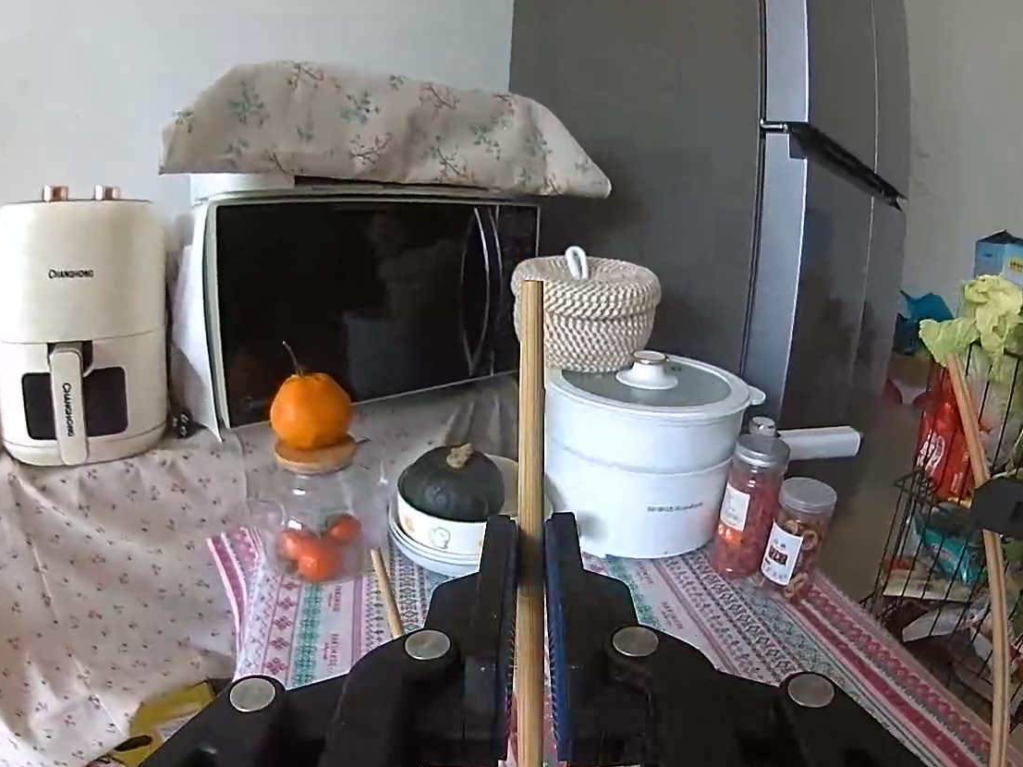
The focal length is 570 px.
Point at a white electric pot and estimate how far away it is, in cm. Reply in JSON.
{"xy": [639, 444], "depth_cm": 53.8}
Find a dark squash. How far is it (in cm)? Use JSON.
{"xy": [454, 481], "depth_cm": 54.4}
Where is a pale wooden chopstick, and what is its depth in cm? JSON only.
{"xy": [530, 640], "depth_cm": 12.4}
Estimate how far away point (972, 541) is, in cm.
47.9
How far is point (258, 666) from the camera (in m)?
0.391
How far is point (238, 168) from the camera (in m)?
0.455
